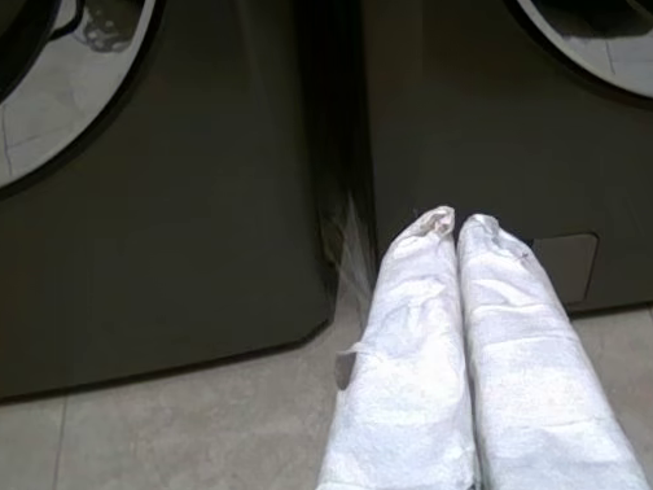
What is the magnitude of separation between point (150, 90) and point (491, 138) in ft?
0.983

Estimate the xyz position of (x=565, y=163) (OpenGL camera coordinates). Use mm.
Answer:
(225, 75, -791)

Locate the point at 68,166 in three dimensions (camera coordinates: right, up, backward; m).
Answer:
(-0.217, 0.064, -0.731)

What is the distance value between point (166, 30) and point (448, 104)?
245 millimetres

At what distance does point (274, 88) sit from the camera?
72.0cm

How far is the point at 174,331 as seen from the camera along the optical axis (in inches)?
36.21

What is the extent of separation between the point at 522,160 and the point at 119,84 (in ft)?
1.190

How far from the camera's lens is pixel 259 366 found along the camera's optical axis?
3.197ft

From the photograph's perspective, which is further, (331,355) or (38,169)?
(331,355)

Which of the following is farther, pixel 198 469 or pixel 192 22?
pixel 198 469

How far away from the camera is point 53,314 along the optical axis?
87.3 cm

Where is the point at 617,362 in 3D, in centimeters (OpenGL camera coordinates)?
(32.9, -13.4, -93.2)

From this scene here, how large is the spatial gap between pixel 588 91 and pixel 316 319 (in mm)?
397

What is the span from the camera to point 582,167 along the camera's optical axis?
79.8 centimetres

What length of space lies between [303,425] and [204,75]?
41.1cm

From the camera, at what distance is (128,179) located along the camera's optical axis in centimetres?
75.8

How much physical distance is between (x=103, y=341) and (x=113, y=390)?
0.266ft

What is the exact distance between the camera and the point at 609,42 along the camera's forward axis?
69.2 centimetres

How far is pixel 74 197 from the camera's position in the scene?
762mm

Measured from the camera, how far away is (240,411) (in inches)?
36.72

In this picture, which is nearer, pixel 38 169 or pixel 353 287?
pixel 38 169
